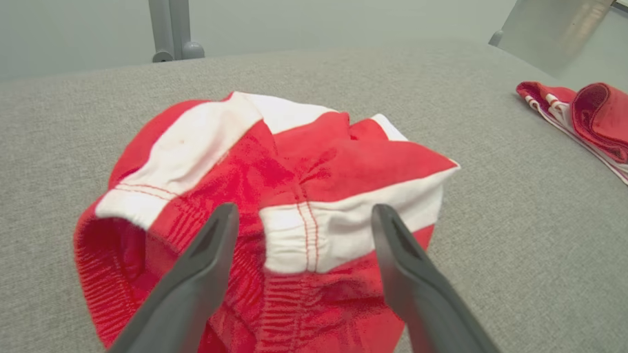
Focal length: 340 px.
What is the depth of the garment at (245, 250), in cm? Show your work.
True size ~ 13.6 cm
Endpoints: (115, 166), (394, 347)
Size in pixels = sqrt((394 - 115)**2 + (347 - 166)**2) = 333 px
Distance = focal length * true size / size in pixels = 340 * 13.6 / 333 = 13.9 cm
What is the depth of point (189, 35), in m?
0.619
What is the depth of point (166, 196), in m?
0.126
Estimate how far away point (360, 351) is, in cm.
12.3
